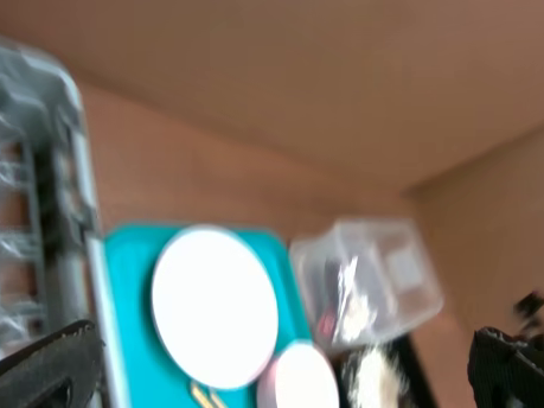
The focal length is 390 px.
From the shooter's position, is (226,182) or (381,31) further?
(226,182)

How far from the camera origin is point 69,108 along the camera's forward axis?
0.339 m

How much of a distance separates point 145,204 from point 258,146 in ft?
0.940

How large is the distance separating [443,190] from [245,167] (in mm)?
757

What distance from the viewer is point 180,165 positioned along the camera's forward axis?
0.544 metres

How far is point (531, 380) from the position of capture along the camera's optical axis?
71 millimetres

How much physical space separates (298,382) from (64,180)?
0.348 m

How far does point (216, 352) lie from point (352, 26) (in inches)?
17.05

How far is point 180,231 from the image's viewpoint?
1.618 ft

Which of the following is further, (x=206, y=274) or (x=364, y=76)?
(x=364, y=76)

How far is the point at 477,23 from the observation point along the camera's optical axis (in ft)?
1.726

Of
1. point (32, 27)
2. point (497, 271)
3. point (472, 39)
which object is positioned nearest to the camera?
point (32, 27)

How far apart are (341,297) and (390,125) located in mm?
360

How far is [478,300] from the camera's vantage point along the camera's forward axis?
107.8 centimetres

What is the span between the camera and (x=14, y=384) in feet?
0.222

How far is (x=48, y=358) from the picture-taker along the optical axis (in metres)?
0.077

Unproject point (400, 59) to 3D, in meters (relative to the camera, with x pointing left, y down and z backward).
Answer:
(-0.192, -0.215, -0.568)

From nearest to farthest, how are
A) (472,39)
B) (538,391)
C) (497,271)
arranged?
(538,391), (472,39), (497,271)

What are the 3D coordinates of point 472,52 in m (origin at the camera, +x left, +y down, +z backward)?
(-0.315, -0.237, -0.589)

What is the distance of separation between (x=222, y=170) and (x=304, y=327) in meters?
0.270

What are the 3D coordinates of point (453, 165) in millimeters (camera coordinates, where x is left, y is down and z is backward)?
(-509, -108, -1060)

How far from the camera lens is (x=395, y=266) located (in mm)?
818

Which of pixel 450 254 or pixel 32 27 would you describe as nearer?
pixel 32 27
